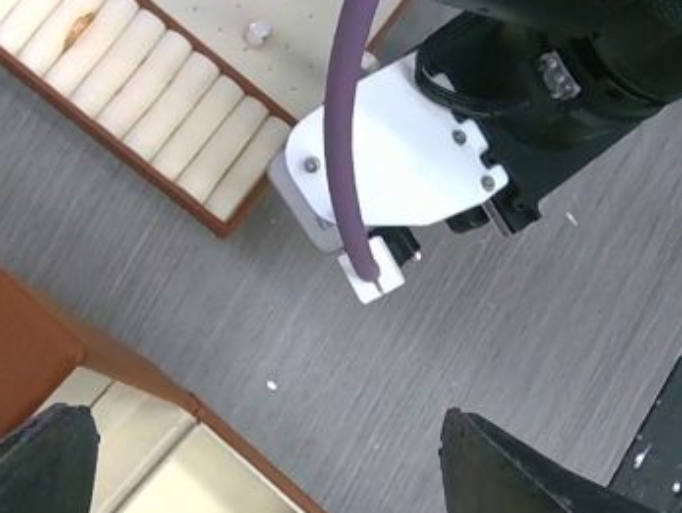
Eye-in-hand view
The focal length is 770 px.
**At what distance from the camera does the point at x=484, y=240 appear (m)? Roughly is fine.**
0.42 metres

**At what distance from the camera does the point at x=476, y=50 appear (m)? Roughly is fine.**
0.29 metres

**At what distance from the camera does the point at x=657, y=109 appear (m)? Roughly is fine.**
0.26 metres

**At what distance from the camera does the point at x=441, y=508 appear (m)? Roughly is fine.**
0.40 metres

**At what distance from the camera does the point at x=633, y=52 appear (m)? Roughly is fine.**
0.23 metres

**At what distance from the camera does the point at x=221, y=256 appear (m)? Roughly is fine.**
0.38 metres

